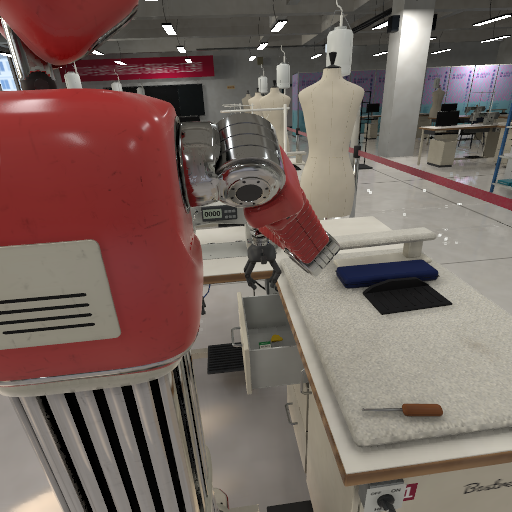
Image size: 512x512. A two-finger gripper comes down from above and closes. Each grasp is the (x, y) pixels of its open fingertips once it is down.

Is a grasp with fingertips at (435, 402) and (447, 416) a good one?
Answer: No

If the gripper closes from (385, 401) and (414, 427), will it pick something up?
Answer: Yes

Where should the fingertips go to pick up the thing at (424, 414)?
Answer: [[398, 405], [404, 421]]

